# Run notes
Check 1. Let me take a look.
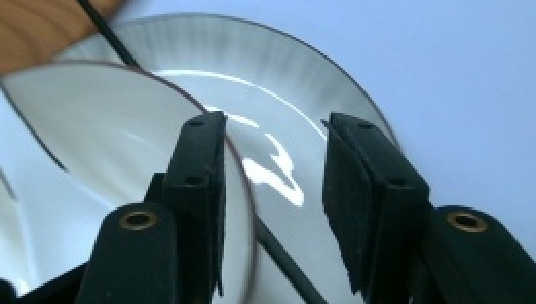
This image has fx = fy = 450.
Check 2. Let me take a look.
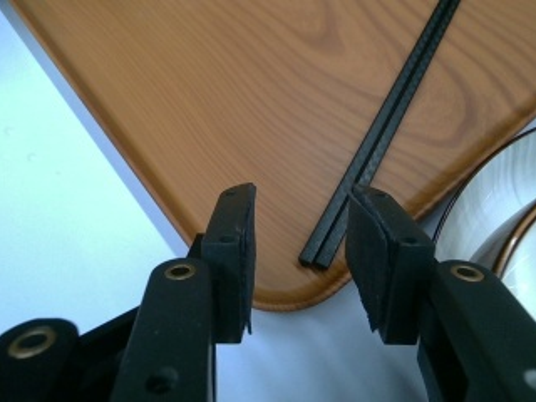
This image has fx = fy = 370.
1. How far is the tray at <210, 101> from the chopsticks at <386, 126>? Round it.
9 cm
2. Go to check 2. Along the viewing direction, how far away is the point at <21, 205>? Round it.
17 cm
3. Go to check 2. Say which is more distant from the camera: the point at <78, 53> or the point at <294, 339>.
the point at <78, 53>
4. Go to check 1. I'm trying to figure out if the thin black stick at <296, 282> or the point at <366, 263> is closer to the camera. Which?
the point at <366, 263>
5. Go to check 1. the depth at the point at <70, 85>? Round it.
14 cm
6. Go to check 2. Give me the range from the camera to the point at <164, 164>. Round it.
17 cm
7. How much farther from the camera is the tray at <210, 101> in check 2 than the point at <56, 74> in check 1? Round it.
4 cm
